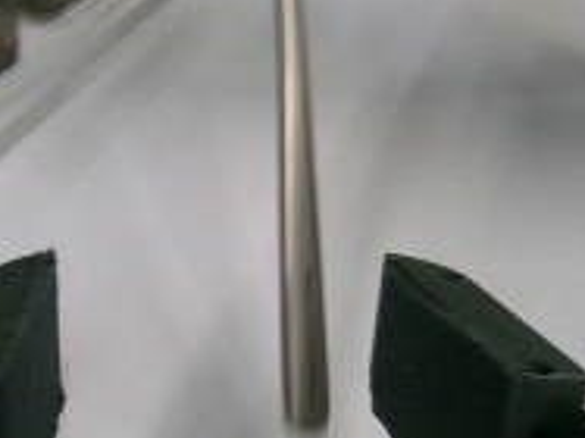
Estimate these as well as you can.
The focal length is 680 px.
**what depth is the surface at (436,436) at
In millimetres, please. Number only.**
87

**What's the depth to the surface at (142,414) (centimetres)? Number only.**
17.2

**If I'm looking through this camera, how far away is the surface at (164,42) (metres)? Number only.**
0.294

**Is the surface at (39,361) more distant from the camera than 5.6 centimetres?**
yes

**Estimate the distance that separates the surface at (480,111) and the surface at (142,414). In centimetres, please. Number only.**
20.5

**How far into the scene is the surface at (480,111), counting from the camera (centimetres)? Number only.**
31.0

